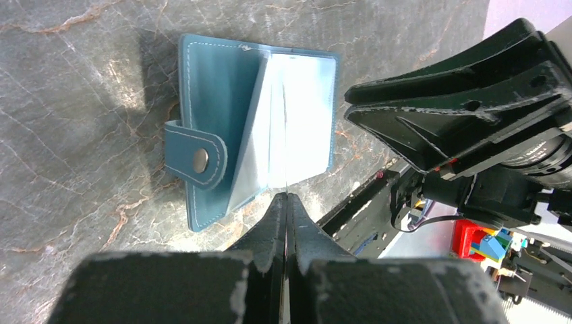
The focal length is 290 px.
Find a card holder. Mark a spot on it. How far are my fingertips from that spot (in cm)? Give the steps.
Where the fingertips would meet: at (286, 199), depth ~ 14.9 cm
Card holder: at (219, 141), depth ~ 11.4 cm
Ahead = object depth - fingertip depth = 11.4 - 14.9 = -3.5 cm
Right of the fingertips ~ -2.6 cm
Down from the fingertips ~ -2.7 cm
Distance = sqrt(ahead**2 + right**2 + down**2) = sqrt((-3.5)**2 + (-2.6)**2 + (-2.7)**2) = 5.1 cm
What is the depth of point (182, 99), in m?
0.138
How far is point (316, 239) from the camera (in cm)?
8.7
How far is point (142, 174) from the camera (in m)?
0.160
